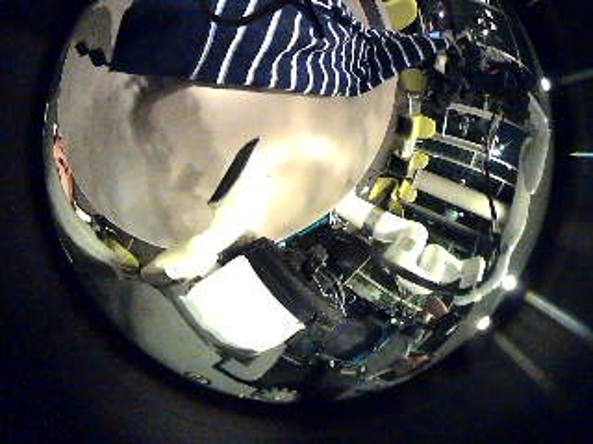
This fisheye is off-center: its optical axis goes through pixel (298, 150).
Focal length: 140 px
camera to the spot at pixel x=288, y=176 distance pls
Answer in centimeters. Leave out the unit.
23.5
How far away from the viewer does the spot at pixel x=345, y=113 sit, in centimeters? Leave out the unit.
28.5
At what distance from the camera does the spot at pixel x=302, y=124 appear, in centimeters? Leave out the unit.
22.5
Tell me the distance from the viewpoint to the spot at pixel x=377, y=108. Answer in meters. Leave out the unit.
0.372
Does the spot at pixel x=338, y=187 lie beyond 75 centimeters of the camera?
no
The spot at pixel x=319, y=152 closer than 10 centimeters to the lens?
no
